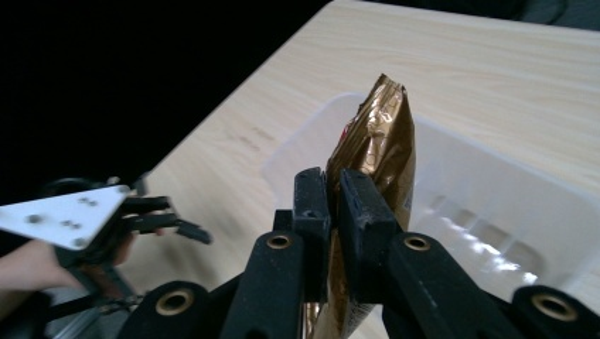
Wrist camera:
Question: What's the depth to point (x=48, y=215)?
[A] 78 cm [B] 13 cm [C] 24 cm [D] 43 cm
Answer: C

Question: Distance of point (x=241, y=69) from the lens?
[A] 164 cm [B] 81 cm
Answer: B

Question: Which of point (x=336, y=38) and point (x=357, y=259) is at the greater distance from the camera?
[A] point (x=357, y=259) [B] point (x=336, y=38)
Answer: B

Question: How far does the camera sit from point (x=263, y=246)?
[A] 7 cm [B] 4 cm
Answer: A

